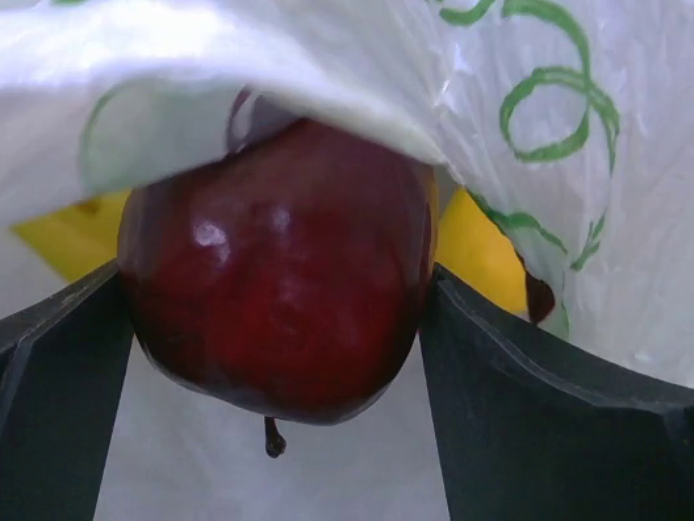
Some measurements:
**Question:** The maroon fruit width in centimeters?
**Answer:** 6.7 cm

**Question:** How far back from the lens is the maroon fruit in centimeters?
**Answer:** 10.7 cm

